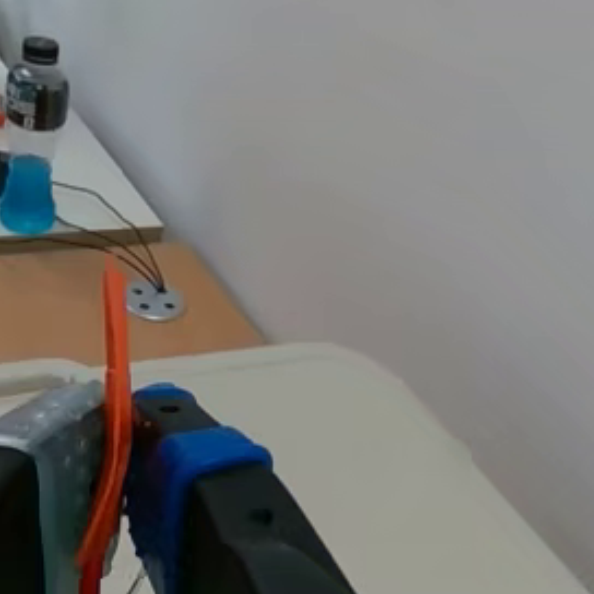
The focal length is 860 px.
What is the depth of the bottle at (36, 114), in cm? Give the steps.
Physical size: about 22.3 cm
Opposite edges: (29, 234), (41, 38)
Size in pixels = sqrt((41 - 29)^2 + (234 - 38)^2) = 196 px
Depth = focal length * physical size / size in pixels = 860 * 22.3 / 196 = 97.8 cm
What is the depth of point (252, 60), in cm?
91.2
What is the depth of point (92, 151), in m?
1.203
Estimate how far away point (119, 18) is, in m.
1.161
